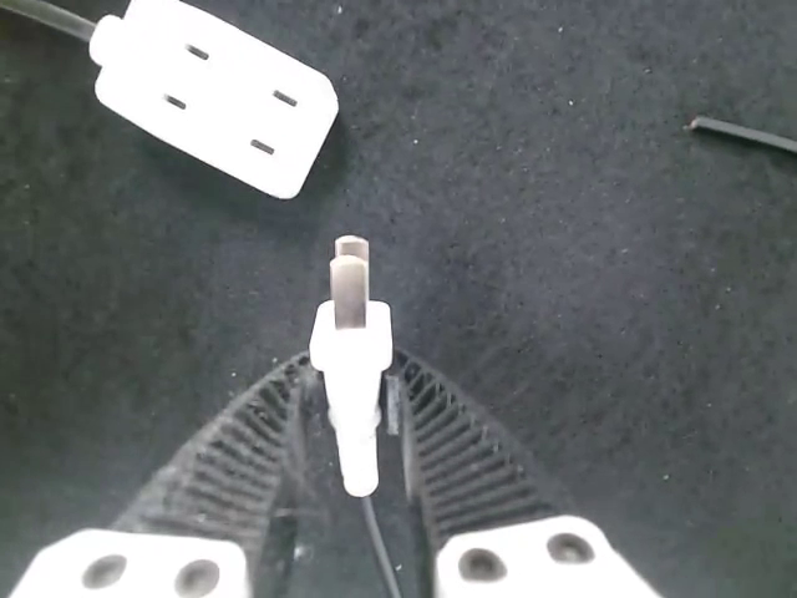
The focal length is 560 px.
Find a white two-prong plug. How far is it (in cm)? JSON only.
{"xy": [353, 335], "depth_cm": 11.3}
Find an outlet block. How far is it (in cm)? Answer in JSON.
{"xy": [212, 94], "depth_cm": 12.6}
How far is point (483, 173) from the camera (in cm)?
15.1
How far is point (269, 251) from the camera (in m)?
0.149
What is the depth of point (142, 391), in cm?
15.0
